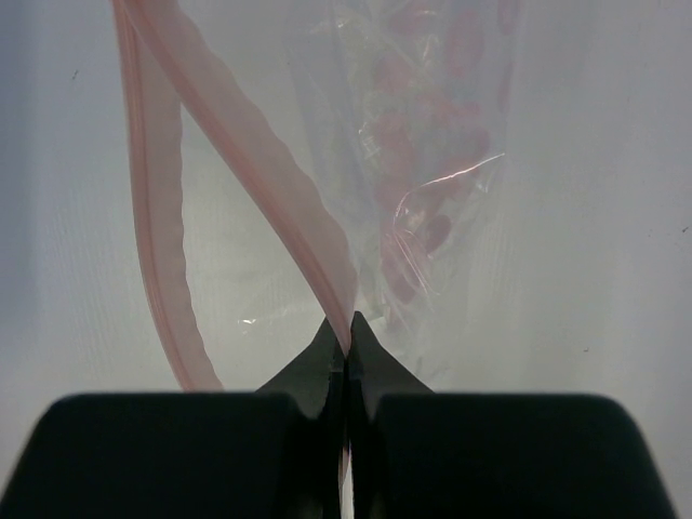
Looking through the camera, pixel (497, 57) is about 28.9 cm away.
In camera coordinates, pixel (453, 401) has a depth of 3.4 cm.
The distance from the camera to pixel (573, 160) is 31.1 cm.
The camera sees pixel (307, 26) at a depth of 27.7 cm.
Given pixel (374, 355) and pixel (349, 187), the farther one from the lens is pixel (349, 187).
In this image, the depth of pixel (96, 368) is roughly 33.9 cm.
